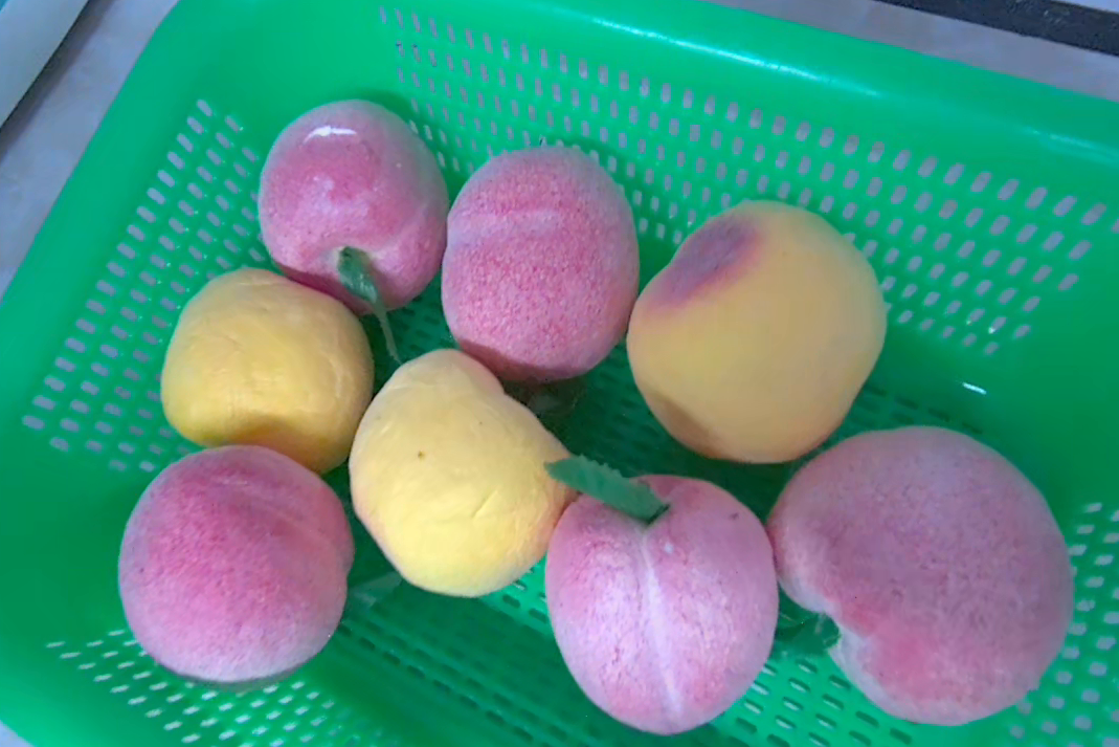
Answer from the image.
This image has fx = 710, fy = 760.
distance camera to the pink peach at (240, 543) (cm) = 21.2
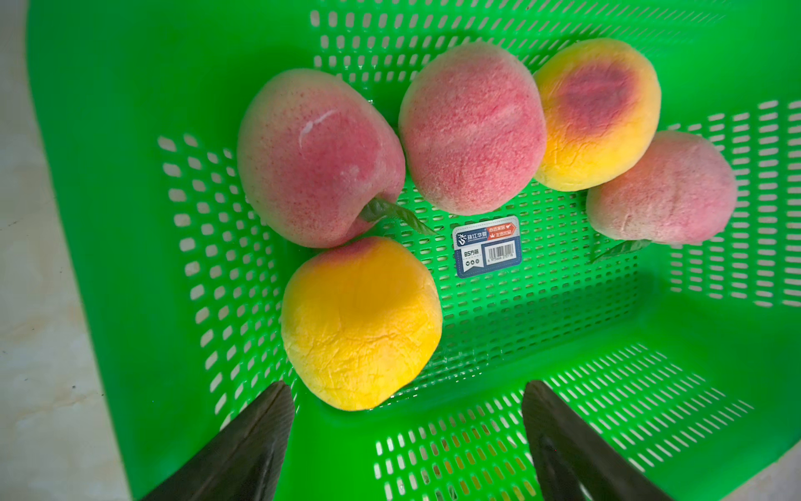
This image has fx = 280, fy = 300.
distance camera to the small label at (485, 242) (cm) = 19.6
